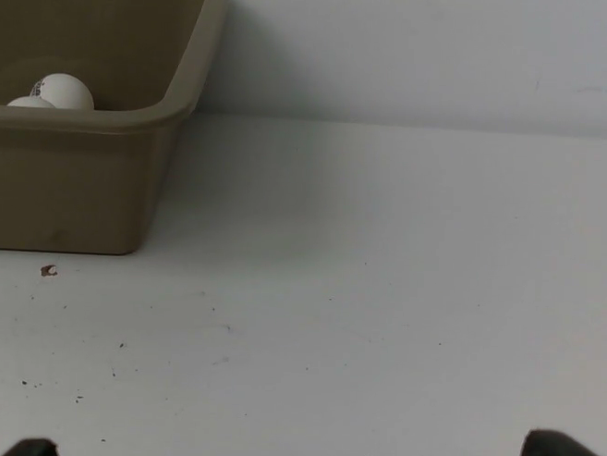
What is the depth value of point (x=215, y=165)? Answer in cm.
53.0 cm
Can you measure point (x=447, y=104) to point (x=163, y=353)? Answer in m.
0.309 m
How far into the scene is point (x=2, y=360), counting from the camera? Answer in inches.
14.2 in
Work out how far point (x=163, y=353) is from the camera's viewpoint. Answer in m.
0.373 m
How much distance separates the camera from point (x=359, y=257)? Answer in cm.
45.0 cm
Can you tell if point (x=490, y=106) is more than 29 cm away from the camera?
yes
